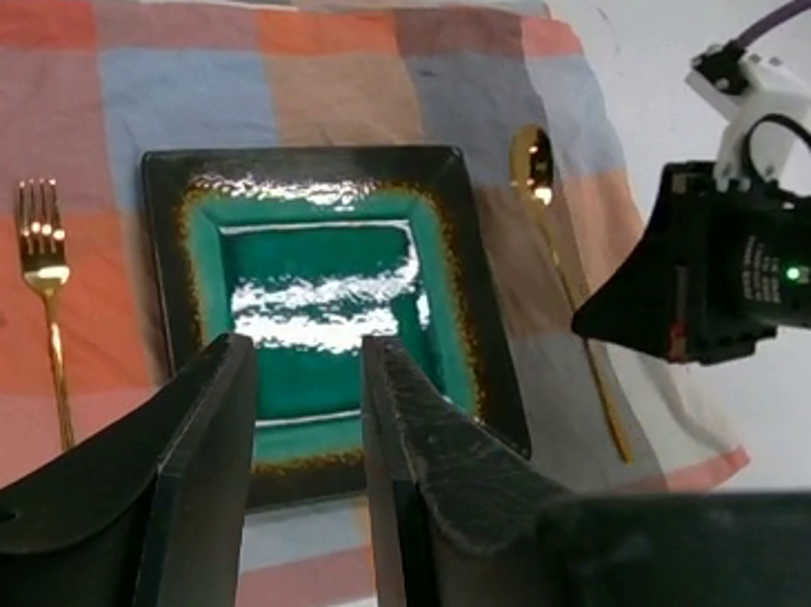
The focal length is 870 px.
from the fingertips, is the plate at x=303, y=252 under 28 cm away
No.
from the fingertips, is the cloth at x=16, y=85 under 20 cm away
No.
